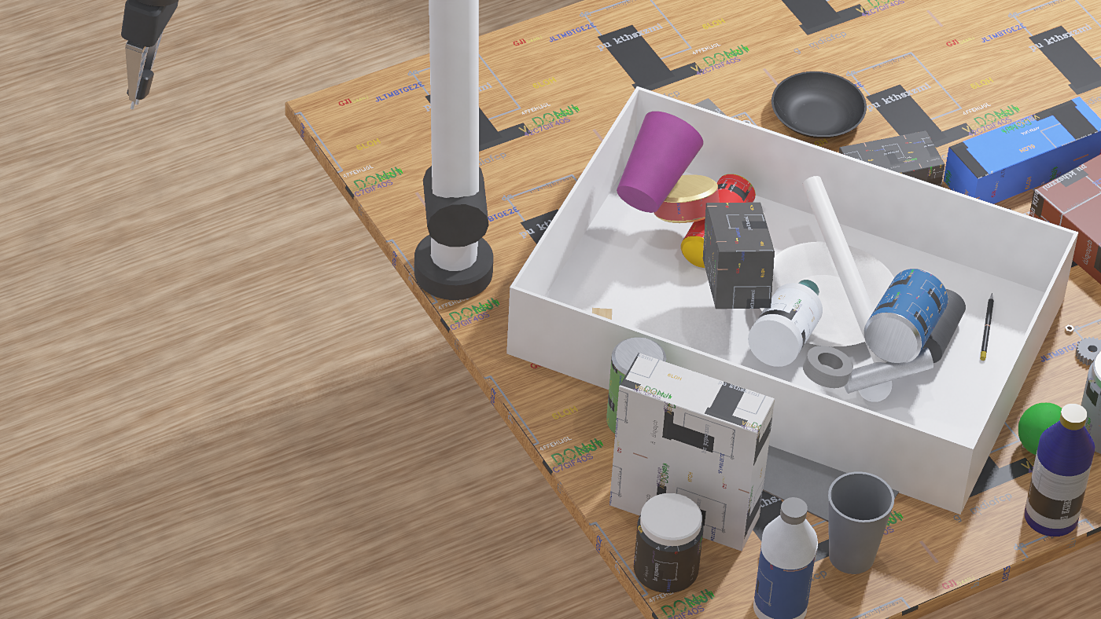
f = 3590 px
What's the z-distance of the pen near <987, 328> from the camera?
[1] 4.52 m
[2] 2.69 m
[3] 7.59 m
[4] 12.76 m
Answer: 1
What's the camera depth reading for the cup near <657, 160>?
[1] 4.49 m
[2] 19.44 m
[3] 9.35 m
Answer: 1
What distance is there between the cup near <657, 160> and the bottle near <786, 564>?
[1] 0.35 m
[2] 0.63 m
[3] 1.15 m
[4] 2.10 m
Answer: 2
